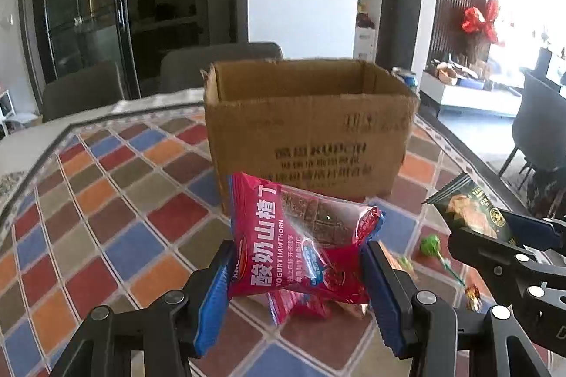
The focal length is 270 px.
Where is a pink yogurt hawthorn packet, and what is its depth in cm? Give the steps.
Position in the image: (298, 240)
Opposite edges: (300, 292), (306, 191)
Span in the image = √((306 - 300)² + (292 - 191)²) = 101 px
Actual span ≈ 4.4 cm
Distance = focal length · actual span / span in the image = 270 · 4.4 / 101 = 11.8 cm
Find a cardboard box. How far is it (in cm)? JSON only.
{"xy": [328, 126], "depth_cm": 26.7}
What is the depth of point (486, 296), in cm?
23.1
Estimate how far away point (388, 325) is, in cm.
7.4
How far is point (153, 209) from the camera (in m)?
0.326
